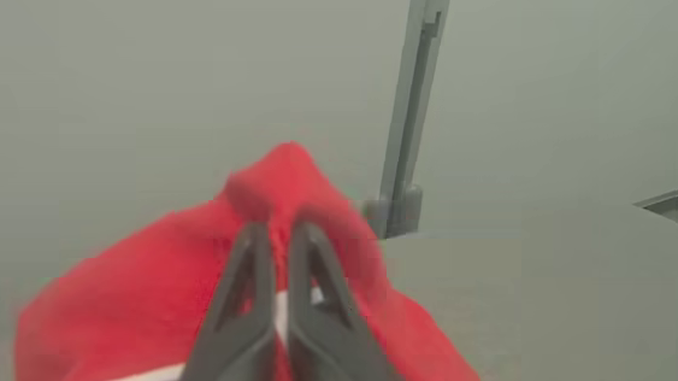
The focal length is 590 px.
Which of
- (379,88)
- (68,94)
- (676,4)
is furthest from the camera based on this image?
(676,4)

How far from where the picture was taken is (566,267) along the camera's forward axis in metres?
0.503

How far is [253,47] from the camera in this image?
25.12 inches

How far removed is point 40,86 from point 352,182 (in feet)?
1.343

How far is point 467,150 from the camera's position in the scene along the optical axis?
92.0cm

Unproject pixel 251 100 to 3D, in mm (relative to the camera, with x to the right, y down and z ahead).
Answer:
(-99, -101, 666)

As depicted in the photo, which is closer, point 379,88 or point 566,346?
point 566,346

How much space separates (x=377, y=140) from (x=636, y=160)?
65.0 cm

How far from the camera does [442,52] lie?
80.1 cm

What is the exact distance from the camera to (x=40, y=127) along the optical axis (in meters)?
0.549

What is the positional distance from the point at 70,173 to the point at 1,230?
3.52 inches

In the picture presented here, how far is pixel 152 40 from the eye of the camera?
572mm

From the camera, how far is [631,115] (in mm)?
1104

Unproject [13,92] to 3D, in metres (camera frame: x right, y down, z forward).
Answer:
(-0.298, -0.090, 0.521)

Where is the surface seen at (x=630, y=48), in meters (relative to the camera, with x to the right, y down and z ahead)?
(0.476, -0.232, 1.011)

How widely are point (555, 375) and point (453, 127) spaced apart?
0.546 metres

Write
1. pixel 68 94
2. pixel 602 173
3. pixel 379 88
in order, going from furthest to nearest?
pixel 602 173 → pixel 379 88 → pixel 68 94

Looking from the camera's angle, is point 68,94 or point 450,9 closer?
point 68,94

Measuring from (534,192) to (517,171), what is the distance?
7.4 cm

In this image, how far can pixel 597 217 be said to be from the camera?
23.92 inches

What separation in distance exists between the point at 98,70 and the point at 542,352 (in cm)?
45.4

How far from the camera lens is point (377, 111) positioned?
2.553ft
